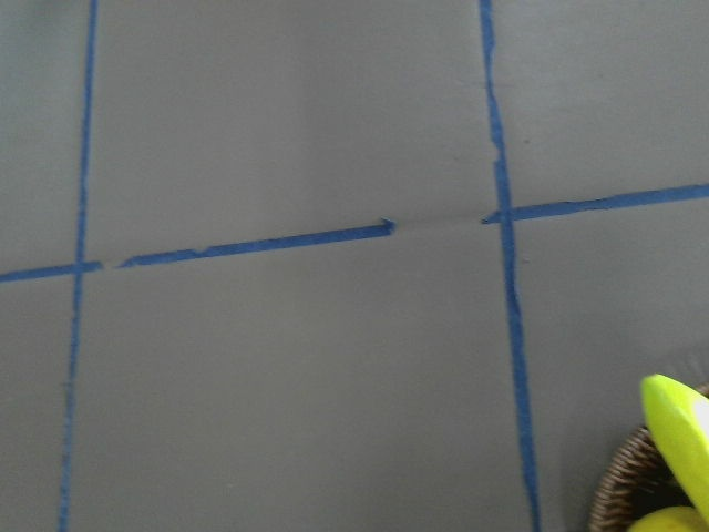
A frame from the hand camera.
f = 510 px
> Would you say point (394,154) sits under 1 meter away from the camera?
Yes
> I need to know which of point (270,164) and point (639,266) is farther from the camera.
Point (270,164)
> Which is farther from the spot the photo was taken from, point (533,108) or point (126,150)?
Point (126,150)
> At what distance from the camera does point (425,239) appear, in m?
Around 0.410 meters
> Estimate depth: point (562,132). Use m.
Around 0.396 meters
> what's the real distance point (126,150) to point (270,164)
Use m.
Around 0.157 meters
